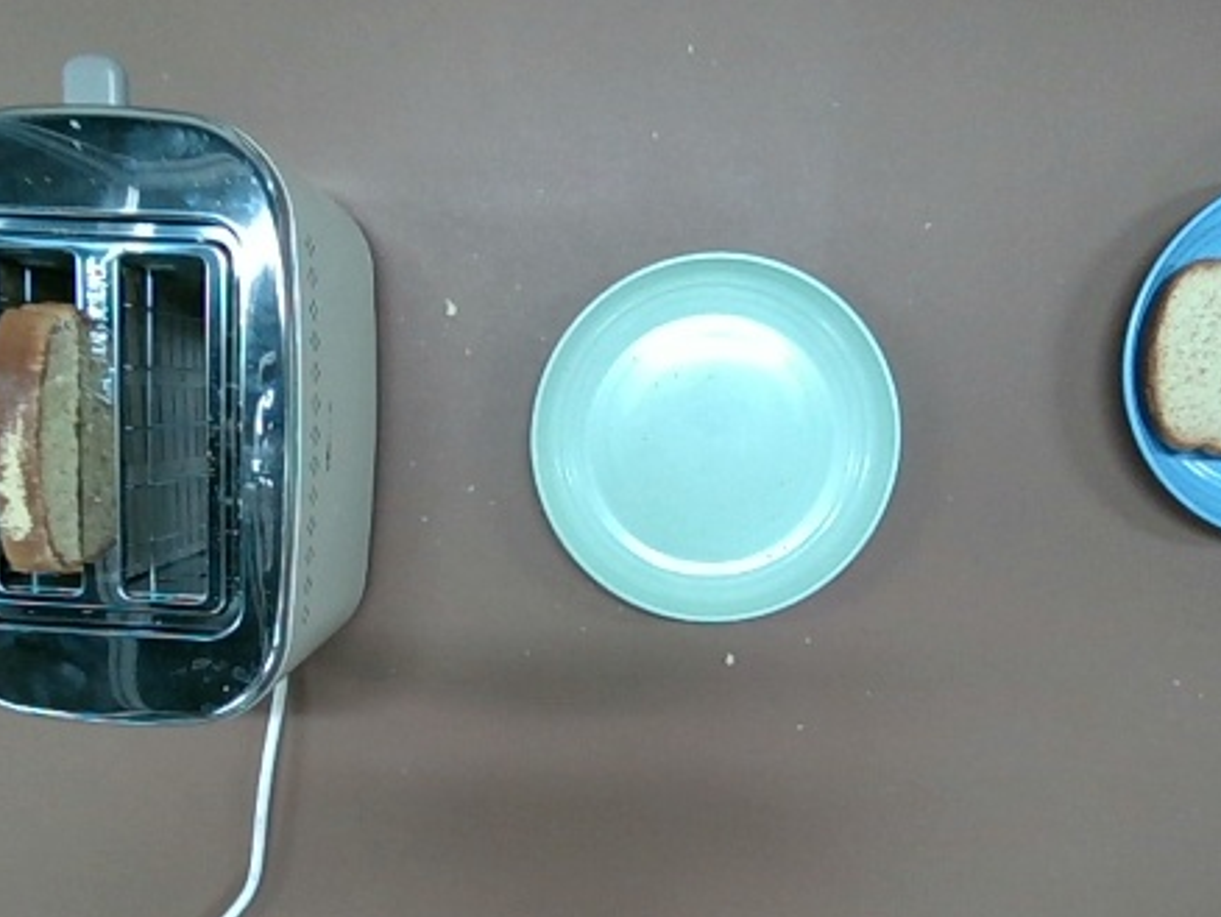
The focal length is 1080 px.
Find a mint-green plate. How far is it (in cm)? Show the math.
Location: (715, 408)
Edge pixels: (531, 437), (899, 437)
Size in pixels = 899 - 531 = 368 px
True size: about 19.9 cm
Depth = focal length * true size / size in pixels = 1080 * 19.9 / 368 = 58.4 cm
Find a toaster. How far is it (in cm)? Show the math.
Location: (213, 274)
Edge pixels: (146, 110), (146, 720)
Size in pixels = 720 - 110 = 610 px
True size: about 24.4 cm
Depth = focal length * true size / size in pixels = 1080 * 24.4 / 610 = 43.2 cm
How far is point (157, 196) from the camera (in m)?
0.415
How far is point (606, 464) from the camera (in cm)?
60.3
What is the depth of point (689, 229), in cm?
59.0
